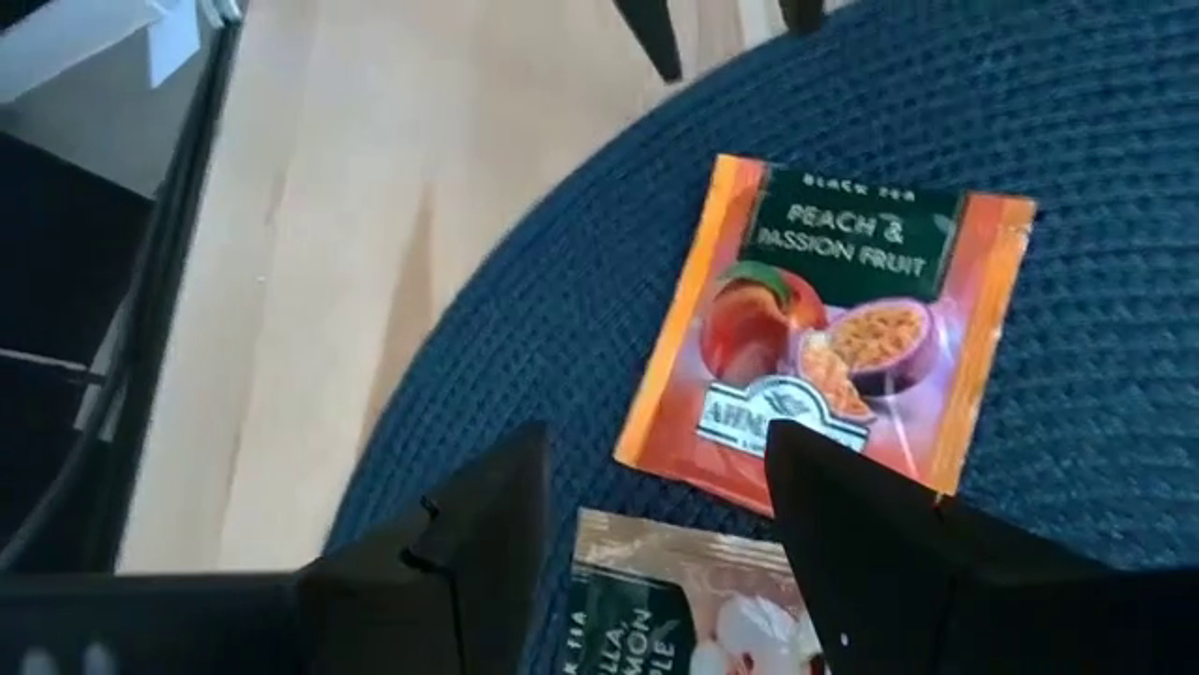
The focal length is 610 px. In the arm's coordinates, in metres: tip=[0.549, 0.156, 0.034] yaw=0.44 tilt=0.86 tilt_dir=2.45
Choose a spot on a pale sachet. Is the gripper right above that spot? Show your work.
Pale sachet: at (677, 610)
Spot straight below the gripper: (707, 462)
Error right in the image: about -0.008 m
Error up in the image: about -0.028 m
Image right, in the arm's axes = (cos(yaw), sin(yaw)) = (cos(0.44), sin(0.44)) = (0.905, 0.426)
Image up, in the arm's axes = (-sin(yaw), cos(yaw)) = (-0.426, 0.905)
Move = error right * image right + error up * image up = -0.008 * (0.905, 0.426) + (-0.028) * (-0.426, 0.905) = (0.005, -0.029) m
Target = tip + move = (0.549, 0.156) + (0.005, -0.029) = (0.554, 0.127) m
Length of the move = sqrt(0.005^2 + (-0.029)^2) = 0.029 m
Lined up (within 0.02 m)? 0.029 >= 0.02, so no
